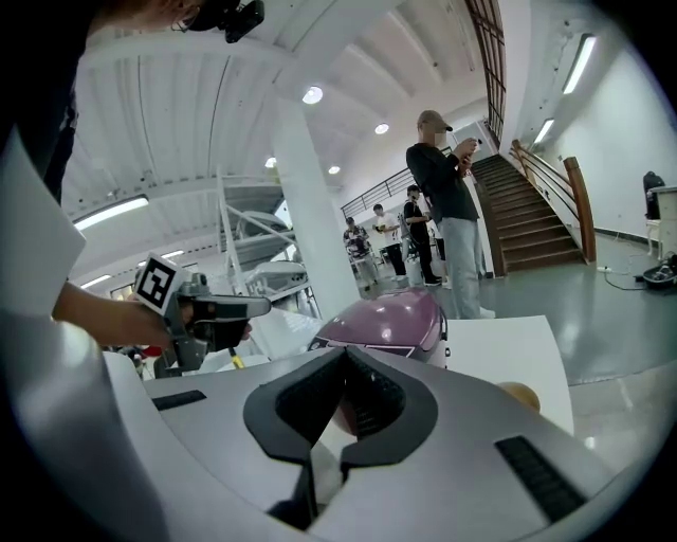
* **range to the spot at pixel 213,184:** 179 centimetres
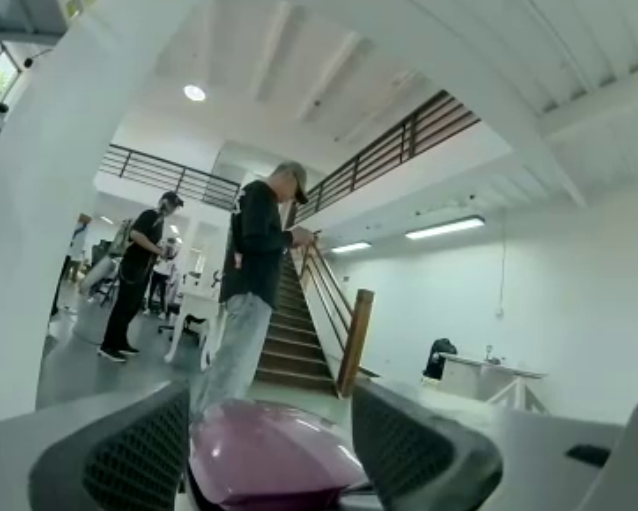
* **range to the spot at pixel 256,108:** 639 centimetres
